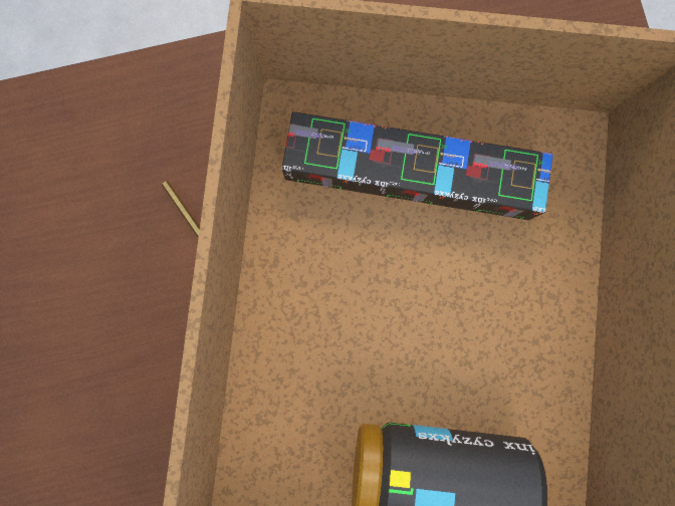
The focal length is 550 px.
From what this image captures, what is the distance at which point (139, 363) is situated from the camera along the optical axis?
1.440ft

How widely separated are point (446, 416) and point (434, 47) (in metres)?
0.274

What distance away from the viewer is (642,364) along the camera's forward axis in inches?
14.70

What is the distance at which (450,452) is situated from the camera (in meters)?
0.374

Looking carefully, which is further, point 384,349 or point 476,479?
point 384,349

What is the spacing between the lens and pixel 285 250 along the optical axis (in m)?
0.446

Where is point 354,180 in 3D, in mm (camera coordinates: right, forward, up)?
(12, 416, 55)

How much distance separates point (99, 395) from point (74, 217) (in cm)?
14.5

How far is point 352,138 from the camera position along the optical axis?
419mm

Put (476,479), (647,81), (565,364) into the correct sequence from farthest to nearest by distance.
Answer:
(565,364) → (647,81) → (476,479)

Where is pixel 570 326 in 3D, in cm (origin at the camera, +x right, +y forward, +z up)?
(18.3, 44.3, -5.8)

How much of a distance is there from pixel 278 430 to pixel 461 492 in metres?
0.146

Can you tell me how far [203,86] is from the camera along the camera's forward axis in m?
0.463

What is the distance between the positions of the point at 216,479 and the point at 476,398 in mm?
212

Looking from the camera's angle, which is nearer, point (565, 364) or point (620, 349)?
point (620, 349)

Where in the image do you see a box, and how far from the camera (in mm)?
(417, 166), 417 mm

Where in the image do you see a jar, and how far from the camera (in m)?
(445, 468), 0.367 m

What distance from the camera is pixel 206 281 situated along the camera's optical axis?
0.329 metres

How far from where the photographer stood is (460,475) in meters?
0.365
